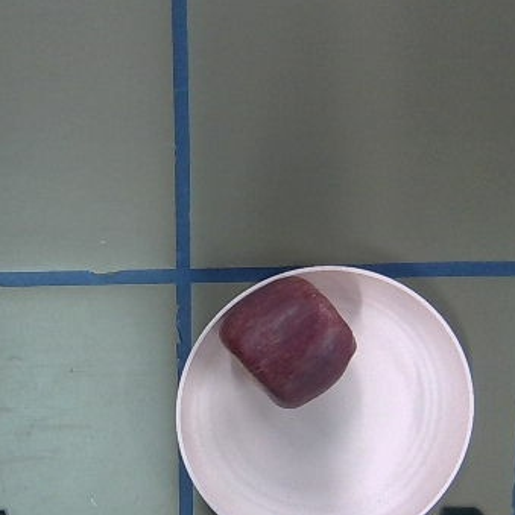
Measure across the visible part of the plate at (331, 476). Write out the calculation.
Physical size ≈ 19.6 cm
Opposite edges: (192, 476), (458, 343)
Size in the image = sqrt((458 - 192)^2 + (476 - 343)^2) = 297 px
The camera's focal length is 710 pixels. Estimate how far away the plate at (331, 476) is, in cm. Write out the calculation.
Depth = focal length * physical size / size in the image = 710 * 19.6 / 297 = 46.9 cm
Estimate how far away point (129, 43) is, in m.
0.454
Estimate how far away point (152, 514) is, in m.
0.512
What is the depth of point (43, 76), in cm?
45.8
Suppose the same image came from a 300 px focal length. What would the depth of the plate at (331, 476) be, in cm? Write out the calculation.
Depth = focal length * physical size / size in the image = 300 * 19.6 / 297 = 19.8 cm
